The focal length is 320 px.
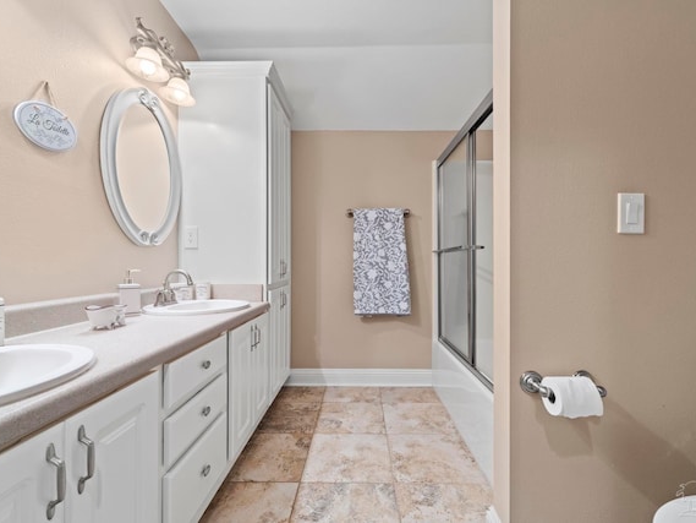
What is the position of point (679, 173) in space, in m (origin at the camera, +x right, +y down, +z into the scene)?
(1.03, -0.27, 0.97)

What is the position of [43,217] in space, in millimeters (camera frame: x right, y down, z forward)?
(-1024, -149, 1094)

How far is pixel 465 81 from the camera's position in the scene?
227 cm

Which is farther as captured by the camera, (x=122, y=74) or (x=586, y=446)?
(x=122, y=74)

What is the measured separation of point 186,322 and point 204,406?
303 mm

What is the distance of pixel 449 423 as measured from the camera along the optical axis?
6.48 ft

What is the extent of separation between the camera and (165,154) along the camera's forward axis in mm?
1739

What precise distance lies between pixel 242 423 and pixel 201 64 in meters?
1.95

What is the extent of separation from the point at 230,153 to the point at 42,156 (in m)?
0.90

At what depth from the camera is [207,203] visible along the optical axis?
1872 mm

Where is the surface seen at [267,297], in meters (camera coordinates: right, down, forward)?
(-0.48, 0.21, 1.91)

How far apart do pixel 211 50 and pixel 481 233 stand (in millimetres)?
2066

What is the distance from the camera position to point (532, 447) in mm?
992

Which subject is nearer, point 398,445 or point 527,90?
point 527,90

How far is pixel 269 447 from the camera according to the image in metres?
1.71

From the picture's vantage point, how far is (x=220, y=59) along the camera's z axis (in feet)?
7.01

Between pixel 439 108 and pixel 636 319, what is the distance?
6.60 feet

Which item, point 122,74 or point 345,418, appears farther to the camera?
point 345,418

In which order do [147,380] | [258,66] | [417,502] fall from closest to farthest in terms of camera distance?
[147,380], [417,502], [258,66]

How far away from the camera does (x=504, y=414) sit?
1.03 m

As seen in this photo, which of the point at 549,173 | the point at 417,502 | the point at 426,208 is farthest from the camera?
the point at 426,208

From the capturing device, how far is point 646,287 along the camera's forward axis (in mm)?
989

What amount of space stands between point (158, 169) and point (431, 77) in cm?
186
